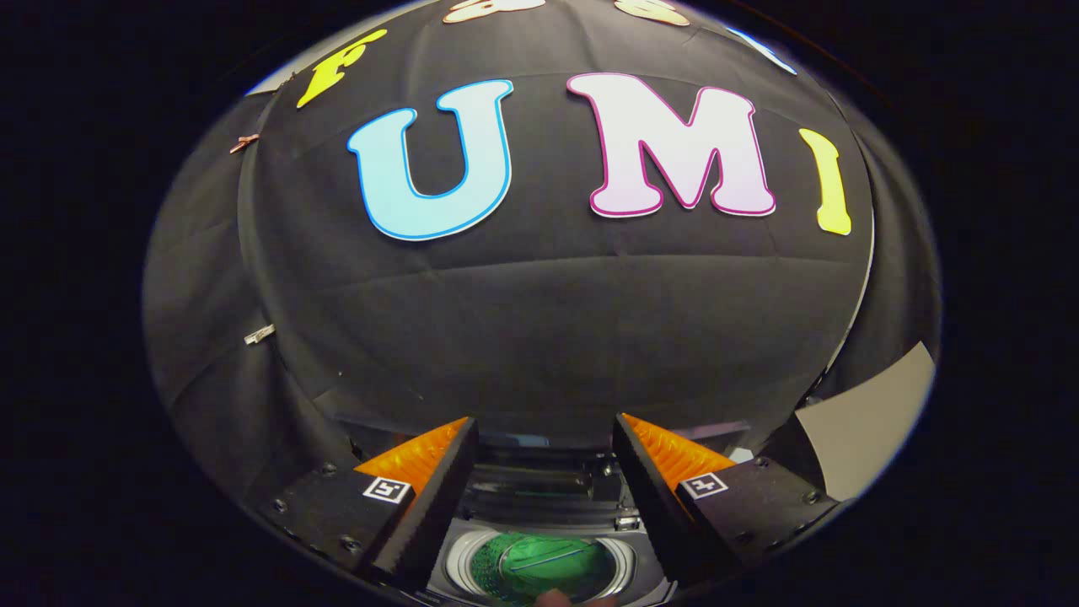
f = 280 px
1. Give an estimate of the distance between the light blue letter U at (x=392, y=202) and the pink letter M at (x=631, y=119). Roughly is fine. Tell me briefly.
43 centimeters or so.
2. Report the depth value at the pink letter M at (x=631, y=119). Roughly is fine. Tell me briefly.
The camera is 31 centimeters from the pink letter M at (x=631, y=119).
